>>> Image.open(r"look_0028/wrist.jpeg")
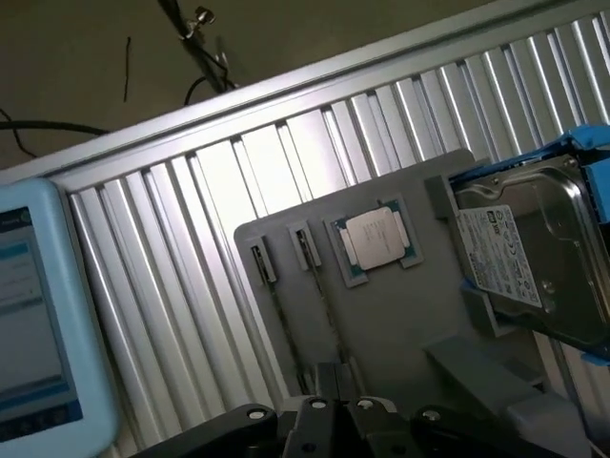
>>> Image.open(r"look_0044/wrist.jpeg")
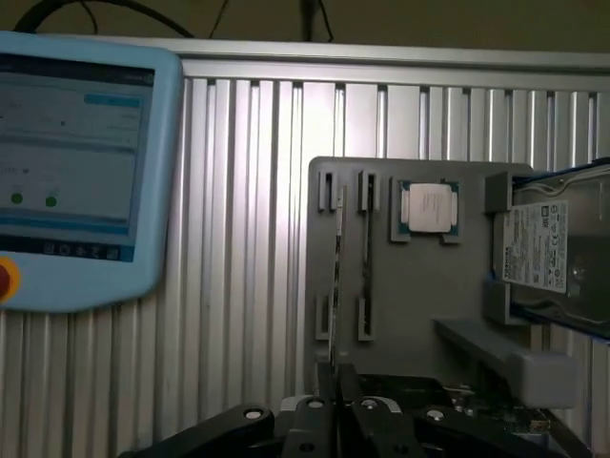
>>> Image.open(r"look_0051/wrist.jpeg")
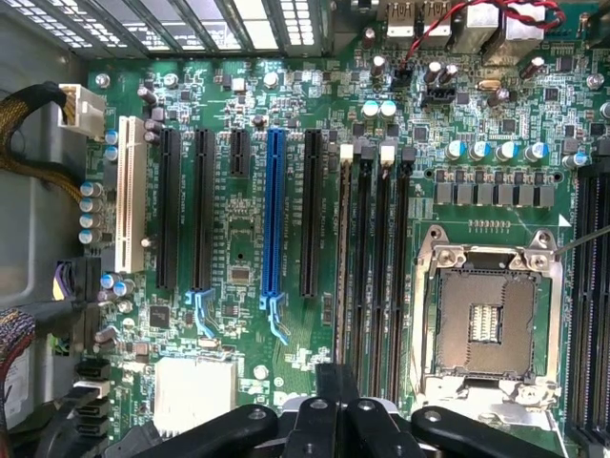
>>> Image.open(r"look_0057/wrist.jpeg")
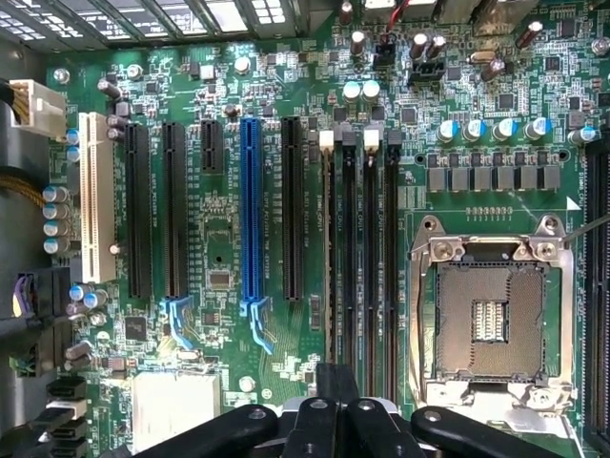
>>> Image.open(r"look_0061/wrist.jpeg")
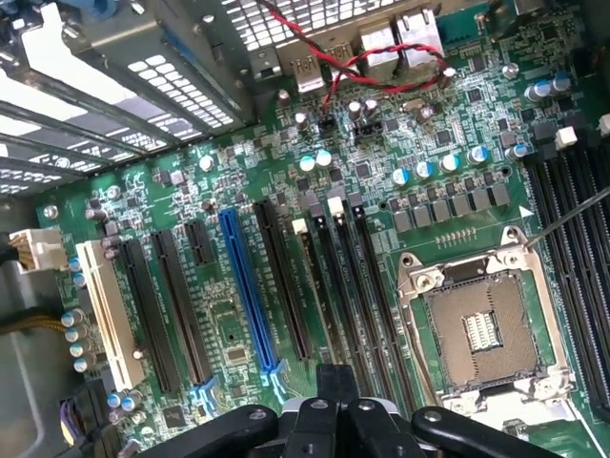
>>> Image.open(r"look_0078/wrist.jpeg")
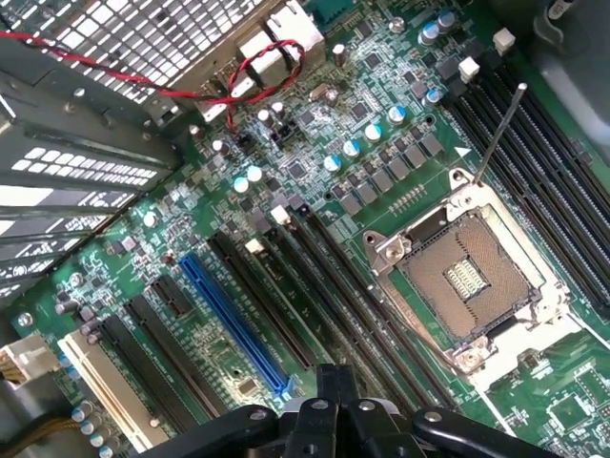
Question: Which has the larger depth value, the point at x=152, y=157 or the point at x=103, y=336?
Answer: the point at x=103, y=336

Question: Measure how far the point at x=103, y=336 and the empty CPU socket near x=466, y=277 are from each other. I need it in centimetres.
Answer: approx. 20.4 centimetres

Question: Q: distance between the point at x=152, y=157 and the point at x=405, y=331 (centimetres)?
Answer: approx. 16.0 centimetres

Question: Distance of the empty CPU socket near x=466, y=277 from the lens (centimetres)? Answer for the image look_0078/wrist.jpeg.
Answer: approx. 20.1 centimetres

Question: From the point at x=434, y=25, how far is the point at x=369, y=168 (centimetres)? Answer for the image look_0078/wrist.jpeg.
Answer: approx. 7.7 centimetres

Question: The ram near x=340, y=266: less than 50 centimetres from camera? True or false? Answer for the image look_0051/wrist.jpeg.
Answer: true

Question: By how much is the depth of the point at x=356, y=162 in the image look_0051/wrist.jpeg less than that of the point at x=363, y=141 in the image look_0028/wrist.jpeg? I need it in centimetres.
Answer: 11.0 centimetres

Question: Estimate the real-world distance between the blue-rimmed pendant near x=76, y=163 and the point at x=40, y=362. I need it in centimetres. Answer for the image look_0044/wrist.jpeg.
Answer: approx. 18.5 centimetres

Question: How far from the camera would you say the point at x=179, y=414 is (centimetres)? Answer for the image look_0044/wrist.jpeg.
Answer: approx. 33.9 centimetres

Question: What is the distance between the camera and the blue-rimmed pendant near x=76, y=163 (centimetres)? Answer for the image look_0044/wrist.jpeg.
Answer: approx. 31.2 centimetres

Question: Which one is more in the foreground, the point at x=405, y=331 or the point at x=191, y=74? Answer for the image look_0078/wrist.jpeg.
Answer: the point at x=191, y=74

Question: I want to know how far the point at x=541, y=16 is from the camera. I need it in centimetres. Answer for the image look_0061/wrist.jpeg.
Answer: approx. 19.3 centimetres

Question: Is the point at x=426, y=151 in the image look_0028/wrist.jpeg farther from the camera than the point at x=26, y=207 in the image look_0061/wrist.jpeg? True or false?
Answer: true

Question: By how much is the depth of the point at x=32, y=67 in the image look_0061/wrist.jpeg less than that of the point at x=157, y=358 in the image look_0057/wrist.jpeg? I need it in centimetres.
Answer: 9.4 centimetres

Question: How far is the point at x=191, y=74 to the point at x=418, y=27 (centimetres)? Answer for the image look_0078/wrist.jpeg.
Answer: approx. 12.0 centimetres

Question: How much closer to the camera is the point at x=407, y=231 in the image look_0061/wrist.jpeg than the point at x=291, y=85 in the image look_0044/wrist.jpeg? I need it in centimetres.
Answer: 14.4 centimetres

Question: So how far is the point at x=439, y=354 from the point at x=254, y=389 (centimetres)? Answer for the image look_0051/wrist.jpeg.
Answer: approx. 10.6 centimetres

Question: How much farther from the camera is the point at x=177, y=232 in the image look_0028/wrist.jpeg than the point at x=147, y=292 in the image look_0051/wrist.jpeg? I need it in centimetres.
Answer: 9.1 centimetres

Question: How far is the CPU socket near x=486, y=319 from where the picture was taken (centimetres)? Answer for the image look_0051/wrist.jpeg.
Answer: approx. 20.1 centimetres

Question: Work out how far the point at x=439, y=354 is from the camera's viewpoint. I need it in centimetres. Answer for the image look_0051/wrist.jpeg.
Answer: approx. 20.3 centimetres

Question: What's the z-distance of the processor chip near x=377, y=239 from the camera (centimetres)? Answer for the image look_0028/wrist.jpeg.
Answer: approx. 29.2 centimetres

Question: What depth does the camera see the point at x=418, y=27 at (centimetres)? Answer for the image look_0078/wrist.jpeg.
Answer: approx. 19.5 centimetres

